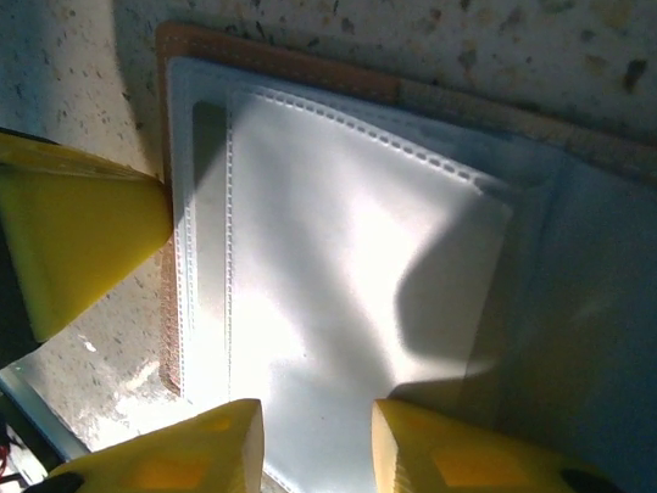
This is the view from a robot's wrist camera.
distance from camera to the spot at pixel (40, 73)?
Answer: Depth: 13.9 cm.
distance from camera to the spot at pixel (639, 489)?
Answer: Depth: 7.1 cm.
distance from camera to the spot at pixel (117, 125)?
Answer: Depth: 12.5 cm.
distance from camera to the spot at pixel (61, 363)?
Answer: Depth: 23.0 cm.
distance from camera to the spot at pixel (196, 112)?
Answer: Depth: 9.4 cm.
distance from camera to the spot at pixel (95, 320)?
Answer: Depth: 18.3 cm.
